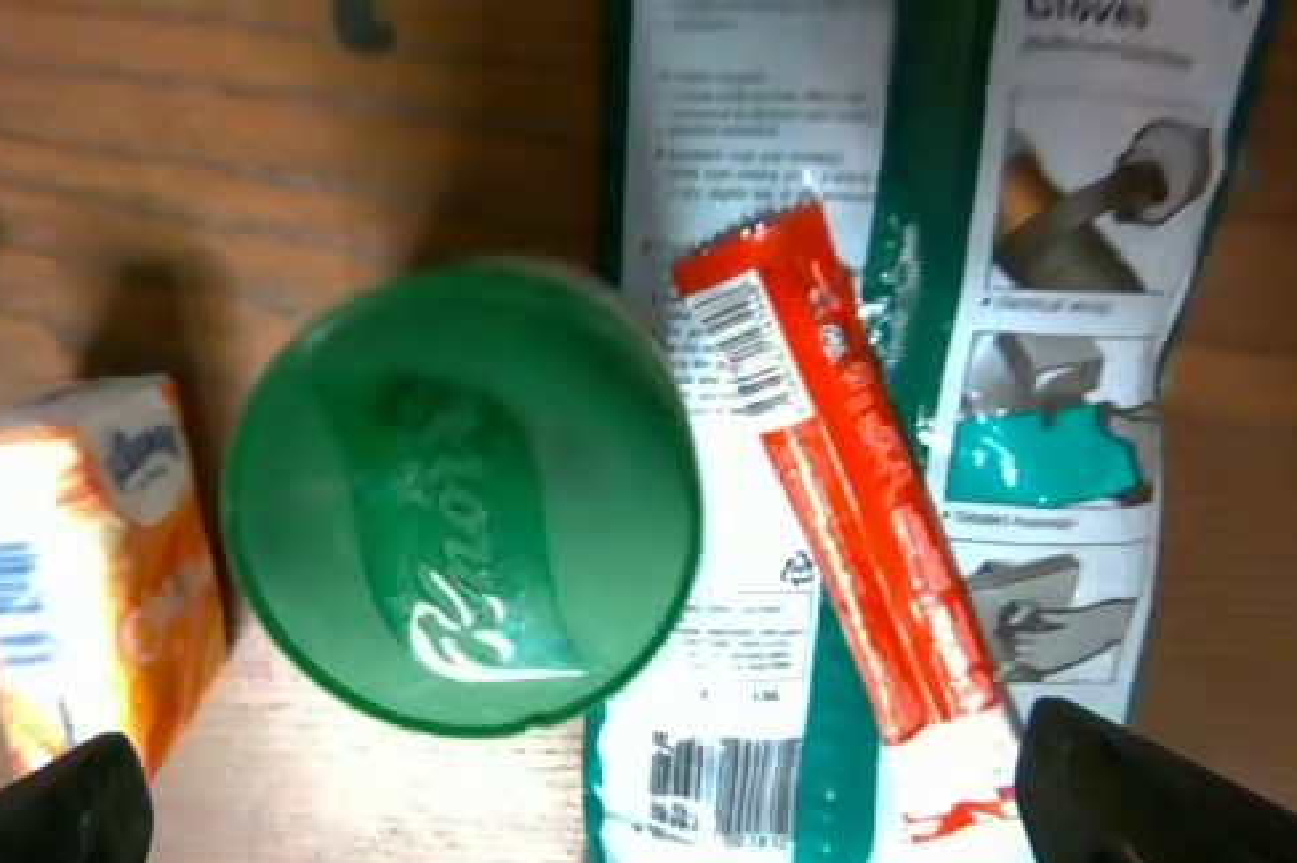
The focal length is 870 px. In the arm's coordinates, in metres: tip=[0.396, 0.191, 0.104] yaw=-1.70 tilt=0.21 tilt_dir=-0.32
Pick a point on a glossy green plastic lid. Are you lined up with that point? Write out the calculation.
Glossy green plastic lid: pixel (456, 499)
Where the gripper would land: (550, 685)
Gap right in the picture ≈ -0.012 m
Gap up in the picture ≈ 0.027 m
Picture right, in the arm's axes = (cos(yaw), sin(yaw)) = (cos(-1.70), sin(-1.70)) = (-0.129, -0.992)
Picture up, in the arm's axes = (-sin(yaw), cos(yaw)) = (0.992, -0.129)
Move = gap right · picture right + gap up · picture up = -0.012 · (-0.129, -0.992) + 0.027 · (0.992, -0.129) = (0.028, 0.008) m
Goal = tip + move = (0.396, 0.191) + (0.028, 0.008) = (0.424, 0.199) m
Length of the move = √(0.028² + 0.008²) = 0.029 m
Lined up (within 0.02 m)? 0.029 ≥ 0.02, so no
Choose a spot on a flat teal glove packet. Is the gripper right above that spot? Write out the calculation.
Flat teal glove packet: pixel (1050, 400)
Where the gripper would land: (550, 685)
Gap right in the picture ≈ 0.109 m
Gap up in the picture ≈ 0.030 m
Picture right, in the arm's axes = (cos(yaw), sin(yaw)) = (cos(-1.70), sin(-1.70)) = (-0.129, -0.992)
Picture up, in the arm's axes = (-sin(yaw), cos(yaw)) = (0.992, -0.129)
Move = gap right · picture right + gap up · picture up = 0.109 · (-0.129, -0.992) + 0.030 · (0.992, -0.129) = (0.016, -0.112) m
Goal = tip + move = (0.396, 0.191) + (0.016, -0.112) = (0.412, 0.079) m
Length of the move = √(0.016² + (-0.112)²) = 0.113 m
Lined up (within 0.02 m)? 0.113 ≥ 0.02, so no
